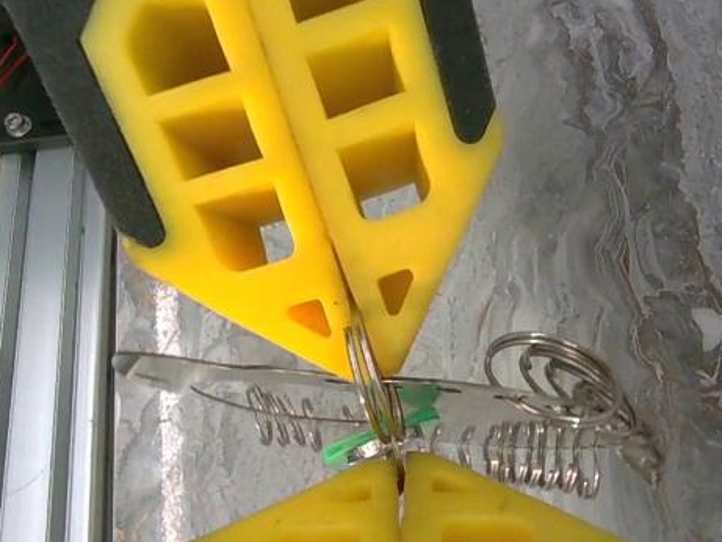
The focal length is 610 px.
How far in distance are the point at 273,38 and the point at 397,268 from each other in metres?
0.03

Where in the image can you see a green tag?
(415, 397)

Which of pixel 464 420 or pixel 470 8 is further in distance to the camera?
pixel 464 420

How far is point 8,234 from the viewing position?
1.092 feet

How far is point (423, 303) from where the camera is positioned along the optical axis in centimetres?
8.6

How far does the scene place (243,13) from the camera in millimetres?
71

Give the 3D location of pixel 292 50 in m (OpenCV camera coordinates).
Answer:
(-0.008, -0.026, 0.073)

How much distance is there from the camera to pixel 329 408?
11.27 inches

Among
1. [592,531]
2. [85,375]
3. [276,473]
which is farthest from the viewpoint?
[85,375]

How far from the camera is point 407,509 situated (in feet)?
0.24

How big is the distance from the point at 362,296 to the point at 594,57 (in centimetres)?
33.5

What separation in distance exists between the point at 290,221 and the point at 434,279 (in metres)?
0.02

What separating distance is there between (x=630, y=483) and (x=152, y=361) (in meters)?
0.23

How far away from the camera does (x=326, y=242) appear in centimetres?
8.1

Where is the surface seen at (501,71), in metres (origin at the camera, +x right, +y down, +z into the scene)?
(0.084, -0.119, 0.357)

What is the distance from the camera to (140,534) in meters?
0.27

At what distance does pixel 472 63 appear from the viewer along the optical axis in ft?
0.24

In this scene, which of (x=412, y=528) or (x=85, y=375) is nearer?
(x=412, y=528)
